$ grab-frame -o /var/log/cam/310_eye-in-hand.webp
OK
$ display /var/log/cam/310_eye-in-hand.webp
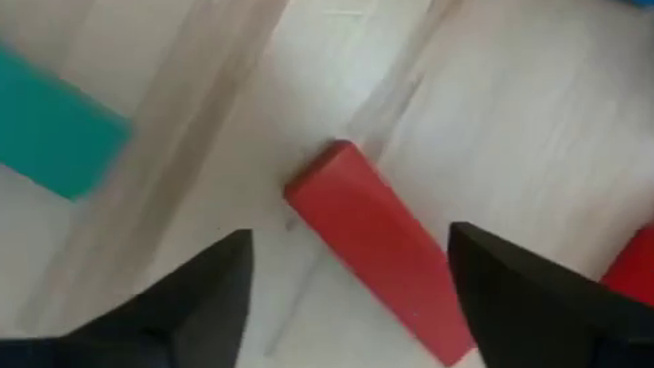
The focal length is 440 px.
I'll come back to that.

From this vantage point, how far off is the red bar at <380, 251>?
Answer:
130 millimeters
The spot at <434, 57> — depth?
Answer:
134 millimeters
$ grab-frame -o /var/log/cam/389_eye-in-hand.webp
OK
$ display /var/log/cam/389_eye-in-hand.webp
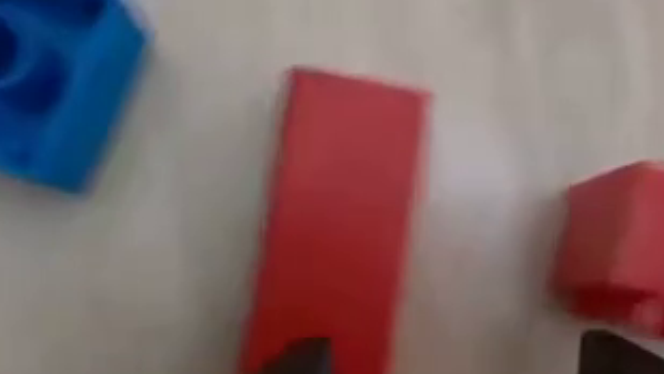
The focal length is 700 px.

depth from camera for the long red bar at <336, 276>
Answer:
110 millimeters
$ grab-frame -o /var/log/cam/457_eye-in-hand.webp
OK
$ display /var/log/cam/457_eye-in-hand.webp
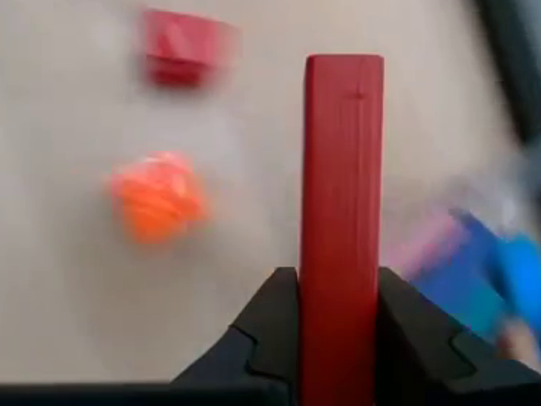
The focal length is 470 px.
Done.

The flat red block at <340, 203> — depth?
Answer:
82 millimeters
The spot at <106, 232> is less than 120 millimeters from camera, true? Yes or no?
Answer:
No
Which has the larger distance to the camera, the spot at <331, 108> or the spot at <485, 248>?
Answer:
The spot at <485, 248>
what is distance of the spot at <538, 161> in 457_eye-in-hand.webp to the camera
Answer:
265 millimeters
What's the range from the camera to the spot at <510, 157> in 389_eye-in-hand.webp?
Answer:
129 millimeters
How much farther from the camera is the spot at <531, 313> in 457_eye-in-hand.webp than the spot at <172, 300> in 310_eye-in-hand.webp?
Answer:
176 millimeters
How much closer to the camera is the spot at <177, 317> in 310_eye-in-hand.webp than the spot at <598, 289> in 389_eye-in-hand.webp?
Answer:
41 millimeters
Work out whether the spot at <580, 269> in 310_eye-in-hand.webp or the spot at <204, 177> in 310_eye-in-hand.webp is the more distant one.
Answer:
The spot at <580, 269> in 310_eye-in-hand.webp
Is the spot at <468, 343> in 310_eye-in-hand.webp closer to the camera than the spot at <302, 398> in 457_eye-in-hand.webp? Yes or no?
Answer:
No
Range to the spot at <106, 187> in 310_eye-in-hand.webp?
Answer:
120 millimeters
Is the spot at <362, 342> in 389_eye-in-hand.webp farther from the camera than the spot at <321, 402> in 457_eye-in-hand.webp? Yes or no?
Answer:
Yes
